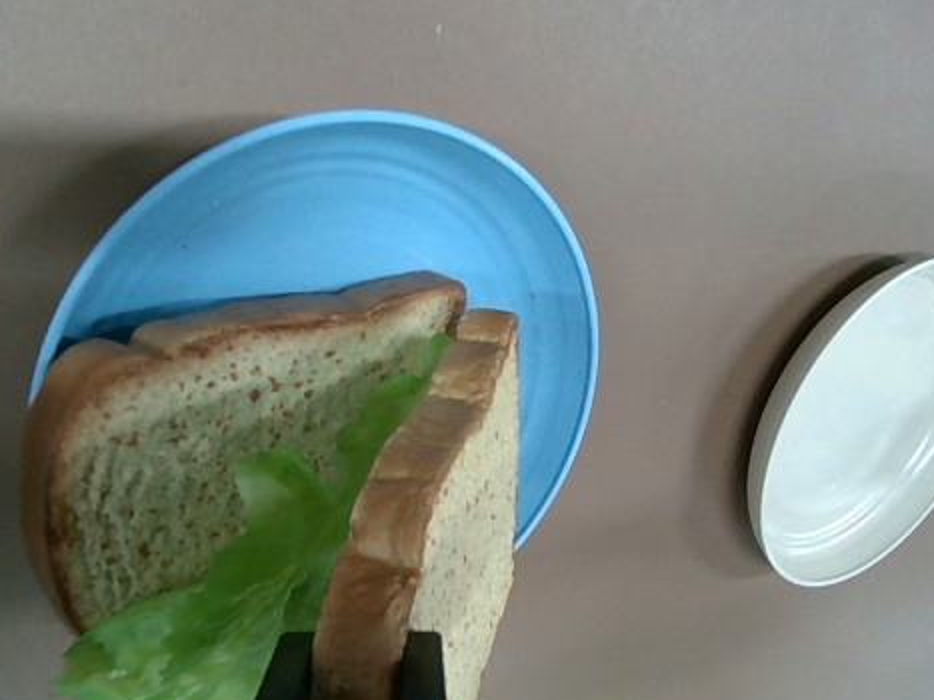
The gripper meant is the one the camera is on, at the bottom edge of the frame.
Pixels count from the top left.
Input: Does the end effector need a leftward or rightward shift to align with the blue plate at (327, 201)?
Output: left
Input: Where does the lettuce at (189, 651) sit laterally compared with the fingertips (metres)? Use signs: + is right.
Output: -0.049
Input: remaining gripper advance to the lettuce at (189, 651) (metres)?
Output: 0.046
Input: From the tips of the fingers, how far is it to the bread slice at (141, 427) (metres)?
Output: 0.093
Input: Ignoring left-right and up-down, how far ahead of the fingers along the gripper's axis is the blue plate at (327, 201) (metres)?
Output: 0.086
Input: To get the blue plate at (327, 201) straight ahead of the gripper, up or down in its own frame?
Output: up
